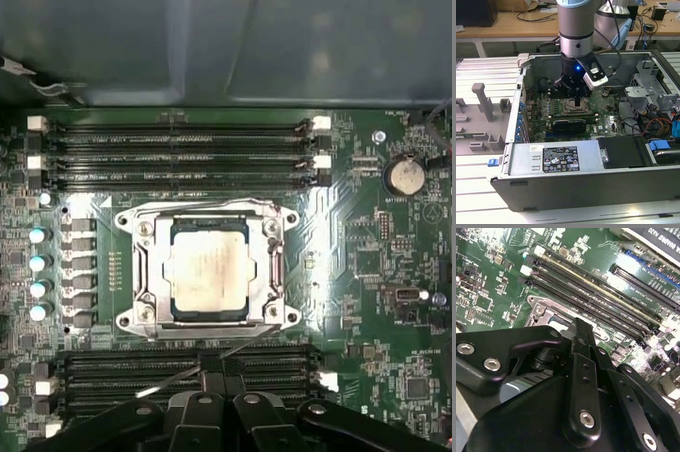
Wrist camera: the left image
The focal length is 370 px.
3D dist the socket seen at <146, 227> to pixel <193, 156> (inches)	1.9
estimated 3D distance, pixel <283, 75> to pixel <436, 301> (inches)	6.2
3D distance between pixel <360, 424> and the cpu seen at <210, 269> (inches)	4.5
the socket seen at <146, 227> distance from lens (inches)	7.9
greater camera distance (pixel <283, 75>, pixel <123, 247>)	pixel <123, 247>
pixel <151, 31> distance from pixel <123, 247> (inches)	4.4
